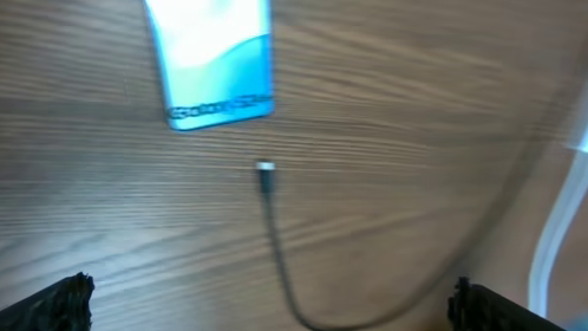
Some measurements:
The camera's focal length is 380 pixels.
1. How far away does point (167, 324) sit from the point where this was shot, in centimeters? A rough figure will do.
31
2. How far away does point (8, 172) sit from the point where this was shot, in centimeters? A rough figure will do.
22
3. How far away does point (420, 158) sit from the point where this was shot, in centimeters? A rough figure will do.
39
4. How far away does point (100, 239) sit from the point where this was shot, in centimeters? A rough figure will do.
26
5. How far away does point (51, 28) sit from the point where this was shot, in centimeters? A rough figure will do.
21
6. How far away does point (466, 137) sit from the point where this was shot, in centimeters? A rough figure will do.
42
